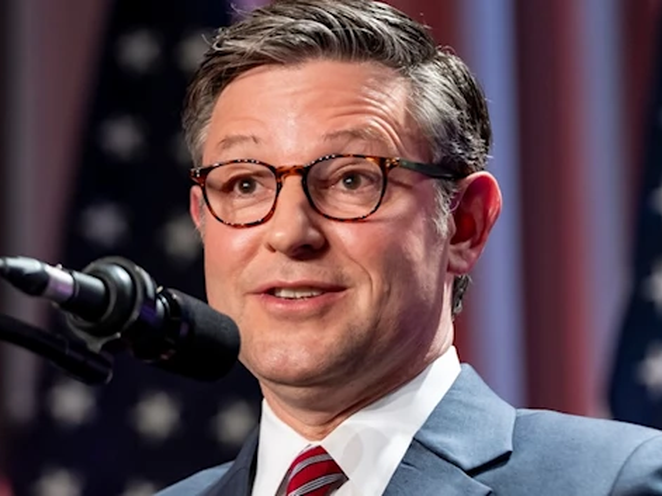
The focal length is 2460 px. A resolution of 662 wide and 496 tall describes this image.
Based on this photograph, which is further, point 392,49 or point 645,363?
point 645,363

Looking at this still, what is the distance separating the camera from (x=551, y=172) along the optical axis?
5.97m

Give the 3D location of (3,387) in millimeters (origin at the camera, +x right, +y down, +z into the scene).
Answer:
(-820, 348, 6147)

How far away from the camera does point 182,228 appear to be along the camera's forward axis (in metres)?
6.14

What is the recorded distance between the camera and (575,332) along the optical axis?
5.84 meters

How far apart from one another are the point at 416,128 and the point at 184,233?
2428mm

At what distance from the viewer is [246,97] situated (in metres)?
3.77

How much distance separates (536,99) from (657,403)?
0.90m

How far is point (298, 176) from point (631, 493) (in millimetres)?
690

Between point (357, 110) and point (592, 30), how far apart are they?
2401 mm

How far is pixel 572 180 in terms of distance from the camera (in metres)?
5.91

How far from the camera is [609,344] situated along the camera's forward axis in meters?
5.70

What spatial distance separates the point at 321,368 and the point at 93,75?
2.95 metres

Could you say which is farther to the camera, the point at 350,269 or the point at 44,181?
the point at 44,181

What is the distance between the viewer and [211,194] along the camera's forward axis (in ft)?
12.2

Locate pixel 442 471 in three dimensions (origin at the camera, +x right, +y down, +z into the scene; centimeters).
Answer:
(16, 31, 346)

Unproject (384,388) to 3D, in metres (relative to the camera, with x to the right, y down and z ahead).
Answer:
(0.08, 0.21, 3.69)

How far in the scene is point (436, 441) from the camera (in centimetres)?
353

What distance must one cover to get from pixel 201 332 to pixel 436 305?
161 cm

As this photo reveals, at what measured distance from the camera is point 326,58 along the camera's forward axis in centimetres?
377

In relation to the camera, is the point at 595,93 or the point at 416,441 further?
the point at 595,93
